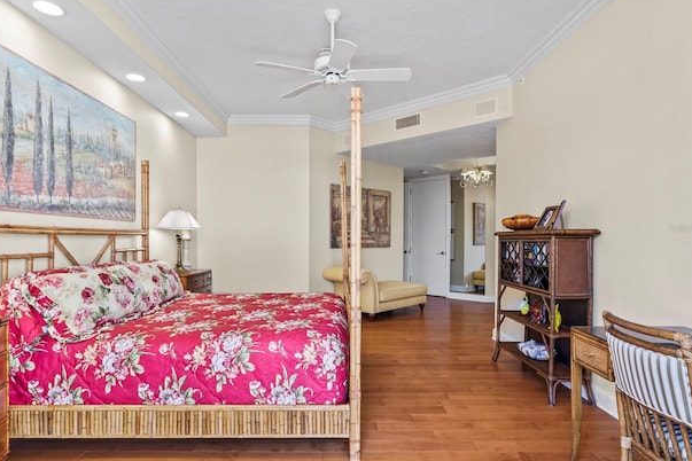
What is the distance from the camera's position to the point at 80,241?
3.01m

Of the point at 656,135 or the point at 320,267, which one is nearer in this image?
the point at 656,135

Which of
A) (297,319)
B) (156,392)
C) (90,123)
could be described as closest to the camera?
(156,392)

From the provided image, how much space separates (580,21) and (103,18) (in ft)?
11.3

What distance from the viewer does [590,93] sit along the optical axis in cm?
292

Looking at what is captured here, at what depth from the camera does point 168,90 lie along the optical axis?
3.76 metres

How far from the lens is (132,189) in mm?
3736

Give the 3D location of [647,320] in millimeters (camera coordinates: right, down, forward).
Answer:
(1827, 545, 2388)

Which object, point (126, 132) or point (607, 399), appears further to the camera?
point (126, 132)

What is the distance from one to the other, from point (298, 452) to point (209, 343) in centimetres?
81

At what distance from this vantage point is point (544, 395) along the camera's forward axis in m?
3.02

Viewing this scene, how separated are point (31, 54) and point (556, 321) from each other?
4.08 m

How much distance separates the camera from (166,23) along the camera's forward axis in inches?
120

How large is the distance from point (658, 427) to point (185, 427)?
2152mm

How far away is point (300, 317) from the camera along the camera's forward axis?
2.66 m

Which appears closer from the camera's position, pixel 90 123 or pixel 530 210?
pixel 90 123

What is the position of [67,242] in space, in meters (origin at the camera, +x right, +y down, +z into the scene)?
(-2.05, 0.09, 2.85)

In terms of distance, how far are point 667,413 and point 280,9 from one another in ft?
10.3

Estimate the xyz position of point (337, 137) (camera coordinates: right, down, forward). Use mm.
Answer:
(-123, -1417, 5909)

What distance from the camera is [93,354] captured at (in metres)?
2.09

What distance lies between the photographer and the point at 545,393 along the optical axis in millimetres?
3040

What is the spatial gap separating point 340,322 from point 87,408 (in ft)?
4.84

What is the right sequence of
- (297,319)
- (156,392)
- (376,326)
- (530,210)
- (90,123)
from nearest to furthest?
(156,392) → (297,319) → (90,123) → (530,210) → (376,326)
